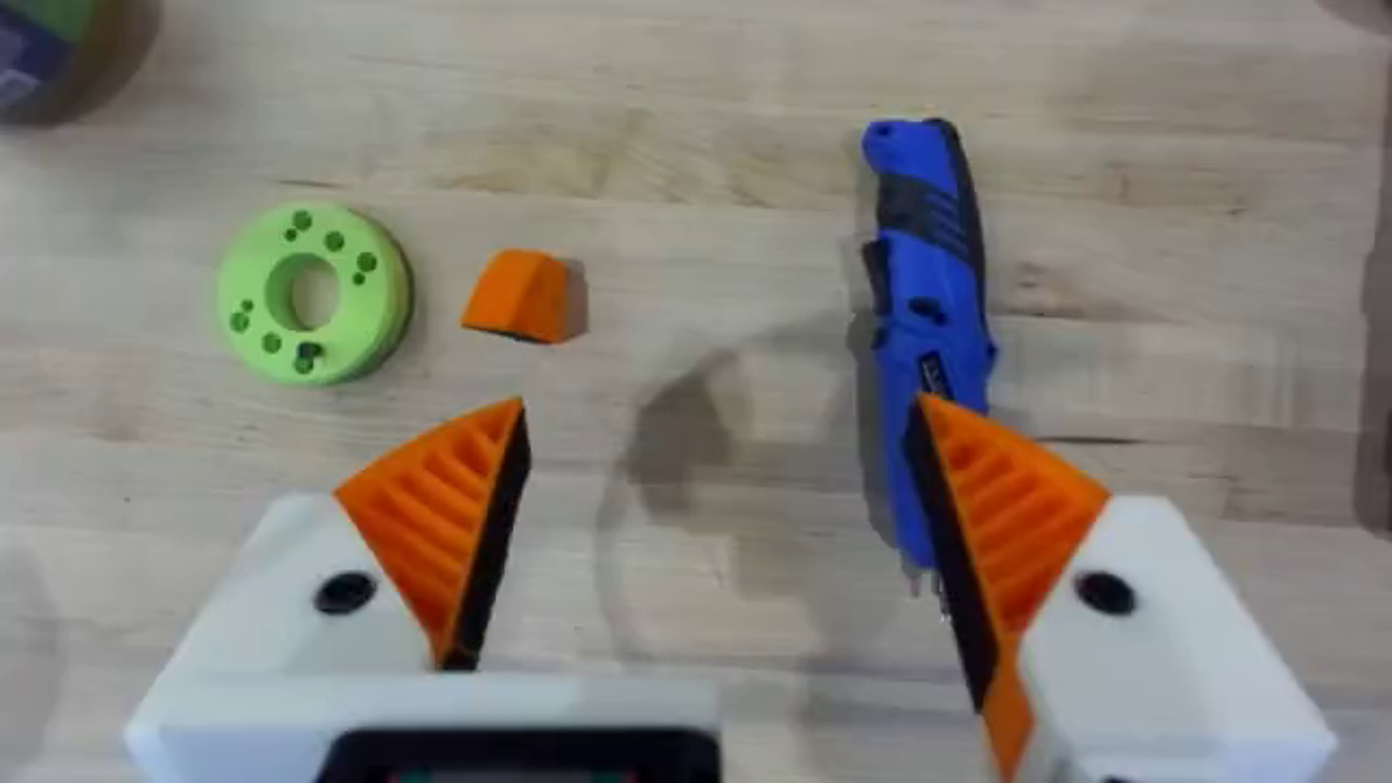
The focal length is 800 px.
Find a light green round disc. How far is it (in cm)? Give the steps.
Location: (307, 231)
Endpoints: (218, 293), (409, 293)
Size in the image = 409 - 218 = 191 px
Real size ≈ 9.1 cm
Depth = focal length · real size / size in the image = 800 · 9.1 / 191 = 38.1 cm
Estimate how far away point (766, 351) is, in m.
0.394
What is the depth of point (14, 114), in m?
0.412
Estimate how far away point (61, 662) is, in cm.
40.7
